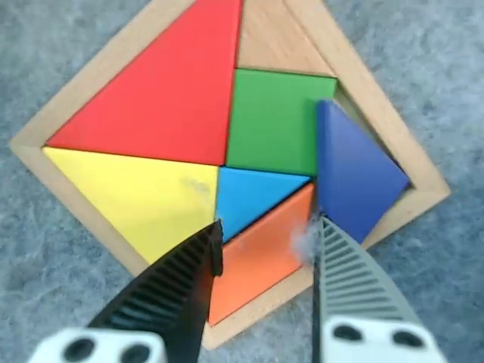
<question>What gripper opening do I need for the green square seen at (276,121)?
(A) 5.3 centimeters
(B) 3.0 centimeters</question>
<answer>(B)</answer>
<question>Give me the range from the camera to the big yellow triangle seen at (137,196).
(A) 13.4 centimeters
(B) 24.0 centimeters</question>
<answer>(A)</answer>
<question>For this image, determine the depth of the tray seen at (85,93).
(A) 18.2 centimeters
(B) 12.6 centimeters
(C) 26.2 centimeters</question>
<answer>(B)</answer>
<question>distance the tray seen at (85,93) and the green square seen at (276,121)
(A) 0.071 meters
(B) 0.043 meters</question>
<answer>(A)</answer>
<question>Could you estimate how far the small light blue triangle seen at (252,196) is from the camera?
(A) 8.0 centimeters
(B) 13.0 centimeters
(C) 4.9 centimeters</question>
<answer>(B)</answer>
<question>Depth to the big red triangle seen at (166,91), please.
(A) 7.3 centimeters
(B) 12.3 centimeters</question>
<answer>(B)</answer>
